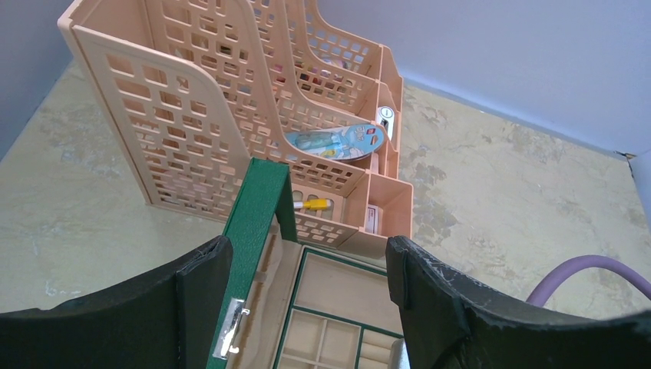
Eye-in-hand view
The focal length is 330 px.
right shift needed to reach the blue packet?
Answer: Yes.
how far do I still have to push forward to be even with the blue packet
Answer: 0.264 metres.
